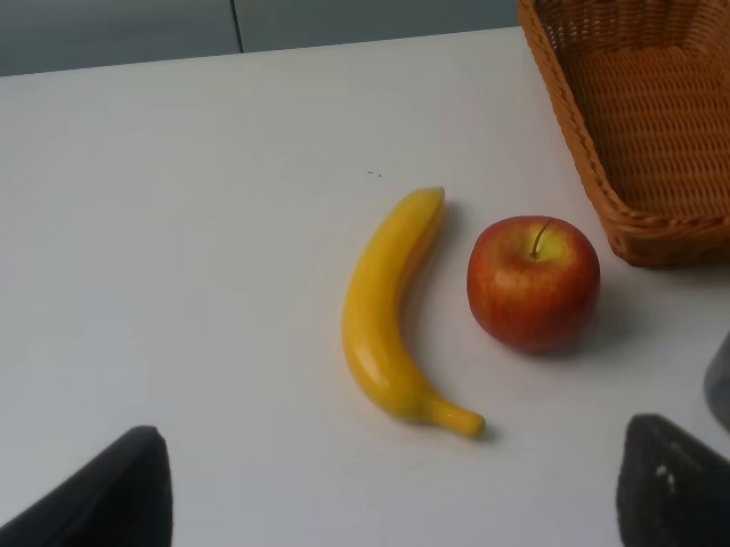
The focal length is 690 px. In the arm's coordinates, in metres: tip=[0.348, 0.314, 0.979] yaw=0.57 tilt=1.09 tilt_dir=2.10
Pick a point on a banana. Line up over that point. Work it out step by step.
Banana: at (388, 320)
Going straight down, the gripper lands: below the image
Offset right in the image ~ 0.025 m
Offset up in the image ~ 0.193 m
Image right, in the arm's axes = (cos(yaw), sin(yaw)) = (cos(0.57), sin(0.57)) = (0.842, 0.540)
Image up, in the arm's axes = (-sin(yaw), cos(yaw)) = (-0.540, 0.842)
Move = offset right * image right + offset up * image up = 0.025 * (0.842, 0.540) + 0.193 * (-0.540, 0.842) = (-0.083, 0.176) m
Target = tip + move = (0.348, 0.314) + (-0.083, 0.176) = (0.265, 0.490) m
Length of the move = sqrt((-0.083)**2 + 0.176**2) = 0.195 m
Lined up already (within 0.02 m)? 0.195 >= 0.02, so no
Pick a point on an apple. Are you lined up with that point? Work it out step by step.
Apple: at (533, 282)
Going straight down, the gripper lands: below the image
Offset right in the image ~ 0.103 m
Offset up in the image ~ 0.189 m
Image right, in the arm's axes = (cos(yaw), sin(yaw)) = (cos(0.57), sin(0.57)) = (0.842, 0.540)
Image up, in the arm's axes = (-sin(yaw), cos(yaw)) = (-0.540, 0.842)
Move = offset right * image right + offset up * image up = 0.103 * (0.842, 0.540) + 0.189 * (-0.540, 0.842) = (-0.015, 0.215) m
Target = tip + move = (0.348, 0.314) + (-0.015, 0.215) = (0.333, 0.529) m
Length of the move = sqrt((-0.015)**2 + 0.215**2) = 0.216 m
Lined up (within 0.02 m)? 0.216 >= 0.02, so no
